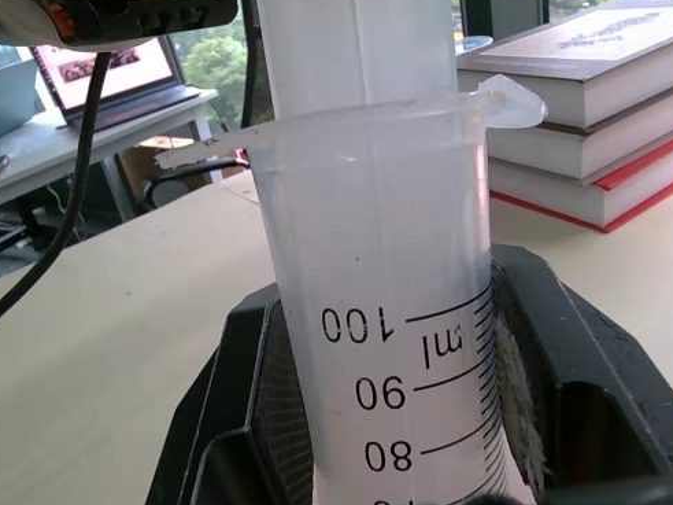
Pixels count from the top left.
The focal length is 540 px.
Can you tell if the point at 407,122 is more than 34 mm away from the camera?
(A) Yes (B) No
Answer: A
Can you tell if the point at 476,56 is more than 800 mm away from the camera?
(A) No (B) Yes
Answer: A
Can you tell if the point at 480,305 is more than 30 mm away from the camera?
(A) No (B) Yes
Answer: B
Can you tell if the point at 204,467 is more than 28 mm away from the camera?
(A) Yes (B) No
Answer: A
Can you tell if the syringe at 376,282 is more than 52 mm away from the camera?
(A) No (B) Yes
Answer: B
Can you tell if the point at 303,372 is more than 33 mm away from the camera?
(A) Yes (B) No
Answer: A
